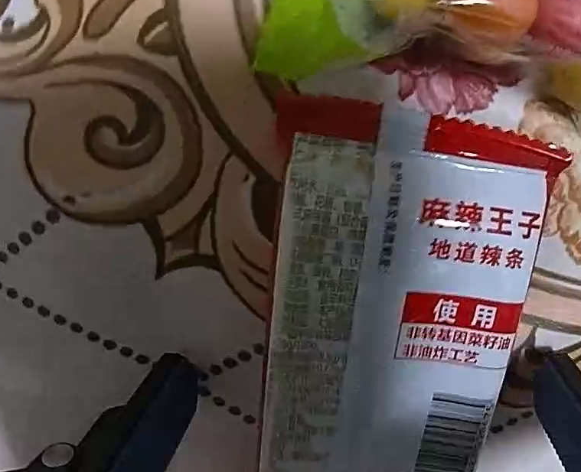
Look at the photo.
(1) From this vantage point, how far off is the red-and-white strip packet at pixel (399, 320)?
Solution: 91 mm or so.
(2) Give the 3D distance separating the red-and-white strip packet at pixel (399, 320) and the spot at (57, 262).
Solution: That's roughly 78 mm.
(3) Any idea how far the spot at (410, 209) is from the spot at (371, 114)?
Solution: They're about 19 mm apart.
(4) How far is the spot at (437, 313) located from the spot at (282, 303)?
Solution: The distance is about 31 mm.
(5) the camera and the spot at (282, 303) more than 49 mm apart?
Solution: Yes
